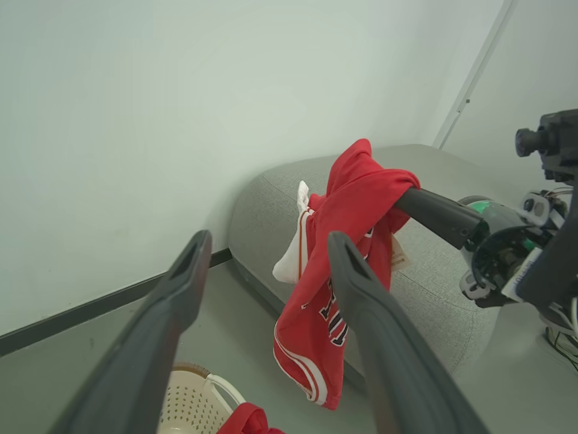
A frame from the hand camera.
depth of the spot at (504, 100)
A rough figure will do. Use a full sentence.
The estimated depth of the spot at (504, 100) from the camera is 126 centimeters.

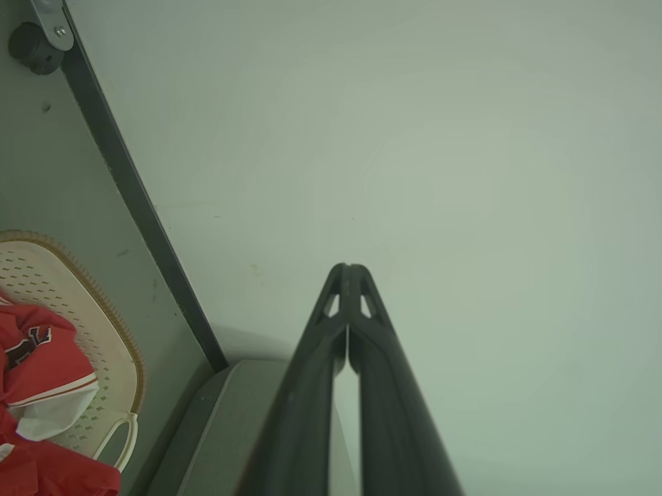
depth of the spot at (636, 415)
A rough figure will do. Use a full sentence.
The estimated depth of the spot at (636, 415) from the camera is 77 centimeters.

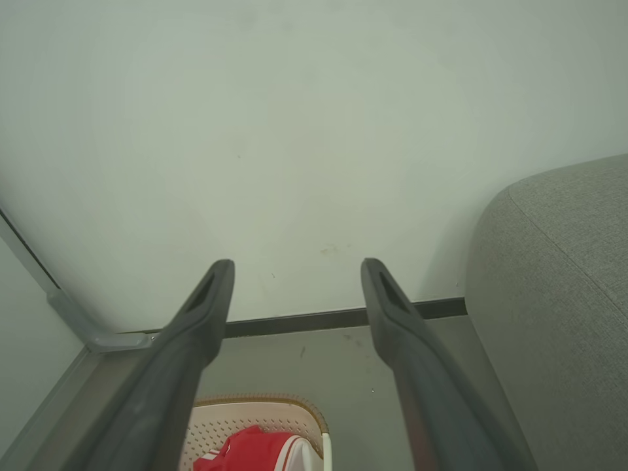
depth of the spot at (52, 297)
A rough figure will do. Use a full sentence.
The estimated depth of the spot at (52, 297) from the camera is 72 centimeters.

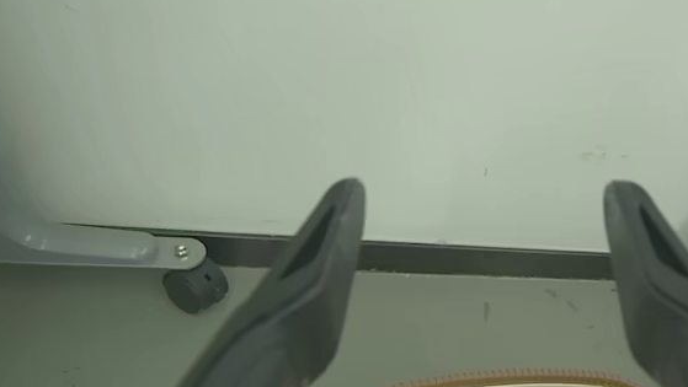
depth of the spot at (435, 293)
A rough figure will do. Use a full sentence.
The estimated depth of the spot at (435, 293) from the camera is 78 centimeters.

